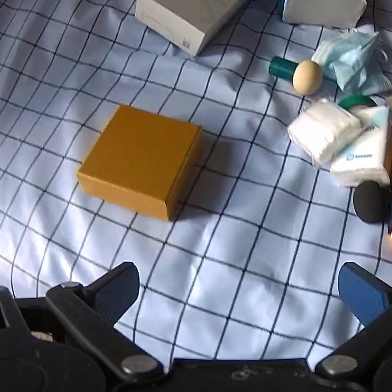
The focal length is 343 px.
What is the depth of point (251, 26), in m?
0.393
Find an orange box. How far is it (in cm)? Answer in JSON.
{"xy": [140, 161], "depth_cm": 27.1}
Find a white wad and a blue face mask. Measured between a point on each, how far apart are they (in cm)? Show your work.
White wad: pixel (321, 131), depth ≈ 29.1 cm
Blue face mask: pixel (353, 62), depth ≈ 33.4 cm
Gap in the image plane ≈ 9.6 cm
Depth gap = 33.4 - 29.1 = 4.3 cm
Distance = sqrt(gap in the image plane^2 + depth gap^2) = sqrt(9.6^2 + 4.3^2) = 10.5 cm
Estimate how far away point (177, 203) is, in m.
0.285
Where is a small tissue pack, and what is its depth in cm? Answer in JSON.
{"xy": [365, 151], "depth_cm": 27.8}
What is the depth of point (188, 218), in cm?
28.4
